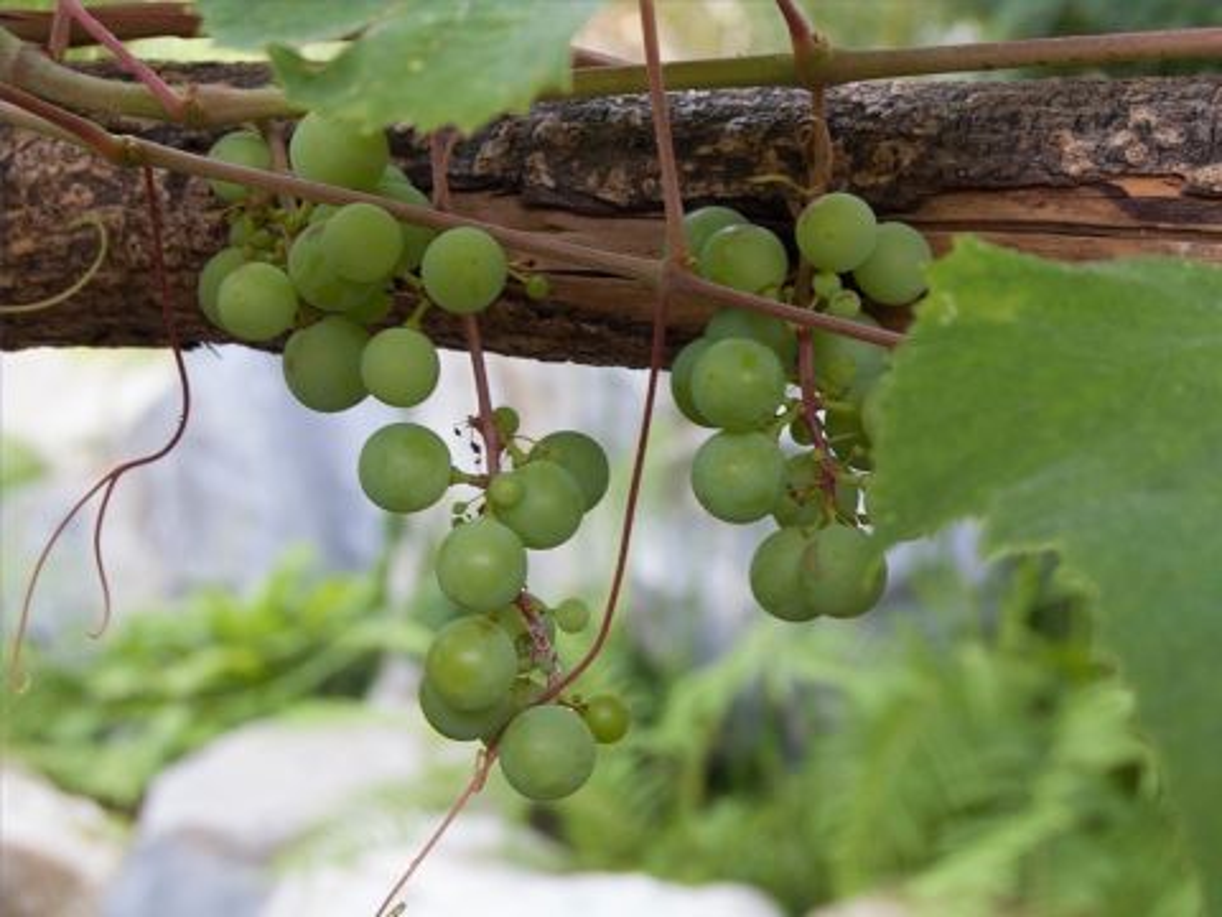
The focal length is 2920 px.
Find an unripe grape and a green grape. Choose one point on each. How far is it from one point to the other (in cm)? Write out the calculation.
Unripe grape: pixel (472, 663), depth: about 48.9 cm
Green grape: pixel (406, 227), depth: about 52.1 cm
Offset in the image plane: about 7.7 cm
Depth offset = 52.1 - 48.9 = 3.2 cm
Straight-line distance = sqrt(offset in the image plane^2 + depth offset^2) = sqrt(7.7^2 + 3.2^2) = 8.3 cm
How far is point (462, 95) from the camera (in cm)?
41.8
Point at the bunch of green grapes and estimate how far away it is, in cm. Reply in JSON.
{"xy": [408, 457], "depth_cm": 50.5}
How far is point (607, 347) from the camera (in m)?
0.578
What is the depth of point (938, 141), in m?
0.547
